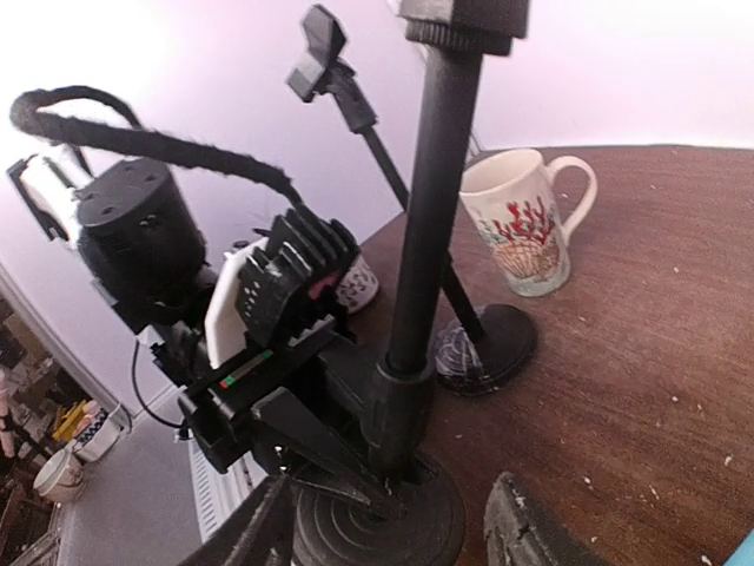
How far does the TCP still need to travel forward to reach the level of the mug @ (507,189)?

28.1 cm

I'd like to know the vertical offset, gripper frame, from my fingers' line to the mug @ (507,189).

Up: 2.5 cm

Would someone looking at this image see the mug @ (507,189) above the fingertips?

Yes

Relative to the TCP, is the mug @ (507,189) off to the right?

Yes

